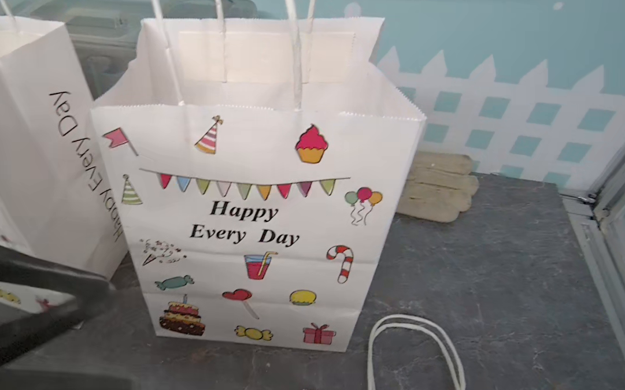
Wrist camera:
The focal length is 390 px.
dist the spot at [320, 332] to the spot at [472, 389] (meters): 0.157
the spot at [338, 0] depth (from camera) (meters): 0.564
the spot at [489, 63] depth (meters): 0.596
extra camera distance the spot at [606, 154] compared to the spot at [472, 389] (meters): 0.233
depth reading for the spot at [348, 294] (meters): 0.360
distance from camera to the spot at [320, 332] (meters): 0.404
3D dist the spot at [348, 294] to the spot at [606, 154] (meters): 0.491
depth at the spot at [147, 121] (meters): 0.239
